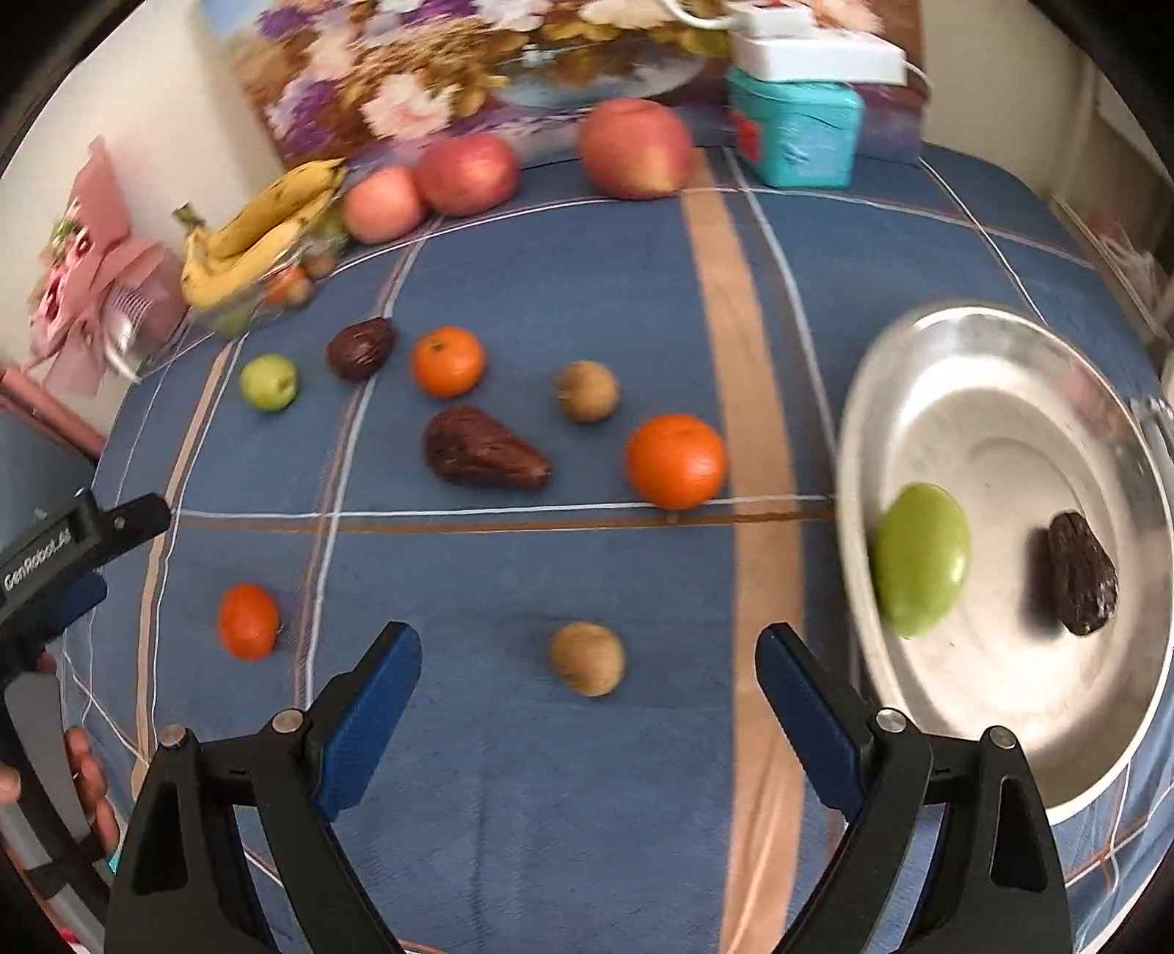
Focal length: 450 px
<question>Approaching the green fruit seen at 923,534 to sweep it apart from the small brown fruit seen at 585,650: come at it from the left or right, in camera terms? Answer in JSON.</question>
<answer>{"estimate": "left"}</answer>
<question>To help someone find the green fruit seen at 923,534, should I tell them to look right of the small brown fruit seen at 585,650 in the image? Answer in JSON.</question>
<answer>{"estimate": "yes"}</answer>
